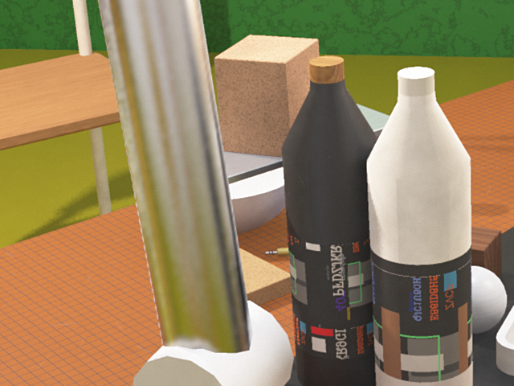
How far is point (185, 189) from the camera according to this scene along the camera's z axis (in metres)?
1.002

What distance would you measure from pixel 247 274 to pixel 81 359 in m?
0.212

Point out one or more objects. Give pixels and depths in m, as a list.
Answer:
- box [262, 91]: 1.215 m

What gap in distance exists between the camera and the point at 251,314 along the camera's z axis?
43.55 inches

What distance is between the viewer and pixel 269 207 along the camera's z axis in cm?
154.2

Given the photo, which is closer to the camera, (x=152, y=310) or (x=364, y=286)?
(x=364, y=286)

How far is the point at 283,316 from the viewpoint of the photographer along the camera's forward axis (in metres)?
1.389

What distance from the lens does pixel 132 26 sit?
960 mm

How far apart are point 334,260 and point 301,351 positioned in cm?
11.0

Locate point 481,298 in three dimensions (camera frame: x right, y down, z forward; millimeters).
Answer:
(217, 102, 1288)

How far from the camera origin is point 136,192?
1023mm

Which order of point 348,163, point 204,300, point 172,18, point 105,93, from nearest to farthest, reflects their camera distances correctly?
1. point 172,18
2. point 204,300
3. point 348,163
4. point 105,93

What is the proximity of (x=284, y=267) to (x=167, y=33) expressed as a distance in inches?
22.79

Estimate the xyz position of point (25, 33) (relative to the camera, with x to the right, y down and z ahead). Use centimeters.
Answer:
(-81.5, -56.1, 467.7)

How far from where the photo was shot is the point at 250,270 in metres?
1.450

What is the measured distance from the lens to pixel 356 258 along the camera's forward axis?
1.183 m

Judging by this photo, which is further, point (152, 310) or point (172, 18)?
point (152, 310)

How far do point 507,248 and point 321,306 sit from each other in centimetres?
37.6
